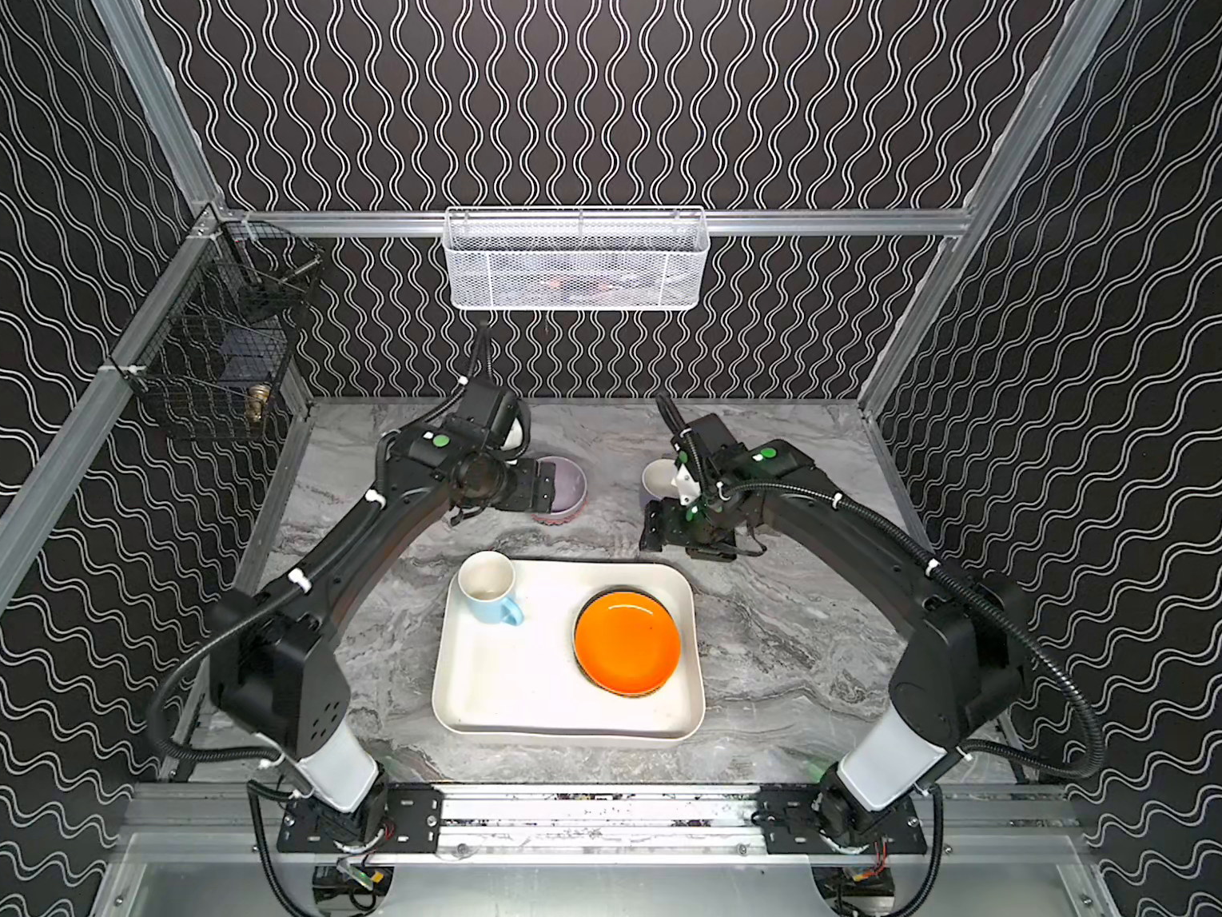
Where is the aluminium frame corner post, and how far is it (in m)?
(114, 5), 0.715 m
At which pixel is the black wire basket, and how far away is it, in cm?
(216, 356), 96.6 cm
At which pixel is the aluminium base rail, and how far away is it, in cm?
(490, 824), 77.0 cm
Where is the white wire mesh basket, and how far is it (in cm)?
(575, 259), 61.7 cm
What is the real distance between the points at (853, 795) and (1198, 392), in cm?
105.6
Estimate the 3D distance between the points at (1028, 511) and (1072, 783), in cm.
35.1
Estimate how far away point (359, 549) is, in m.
0.493
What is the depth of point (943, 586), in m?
0.475
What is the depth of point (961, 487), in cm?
98.4
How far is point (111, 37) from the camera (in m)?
0.740
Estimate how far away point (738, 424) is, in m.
1.189
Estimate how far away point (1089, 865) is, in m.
0.734
